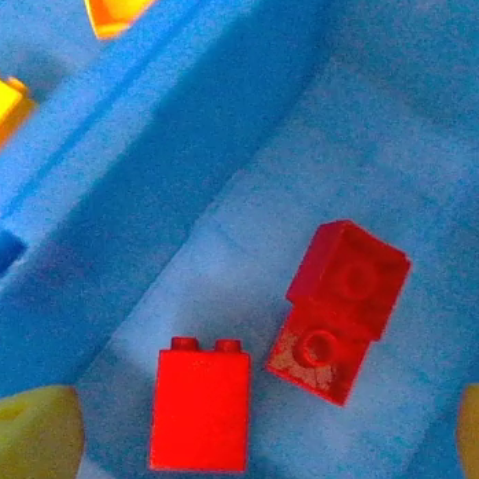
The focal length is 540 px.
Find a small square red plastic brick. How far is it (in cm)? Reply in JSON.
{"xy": [202, 386], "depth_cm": 18.3}
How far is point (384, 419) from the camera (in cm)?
21.5
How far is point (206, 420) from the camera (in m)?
0.180
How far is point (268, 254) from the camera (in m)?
0.230
